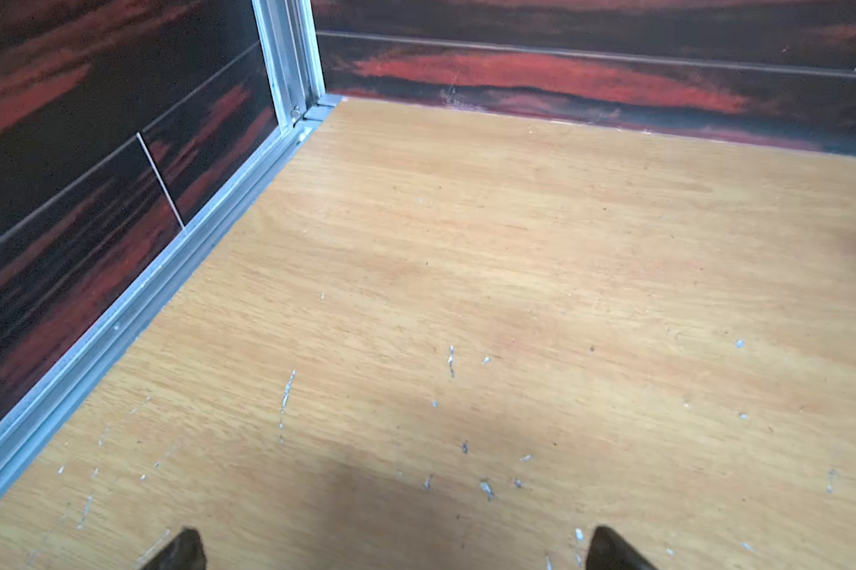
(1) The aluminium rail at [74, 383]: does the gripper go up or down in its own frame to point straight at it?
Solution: Down
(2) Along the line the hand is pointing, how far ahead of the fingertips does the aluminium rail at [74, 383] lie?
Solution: Roughly 15.8 centimeters
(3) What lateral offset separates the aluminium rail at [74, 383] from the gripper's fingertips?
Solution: Left by 20.1 centimeters
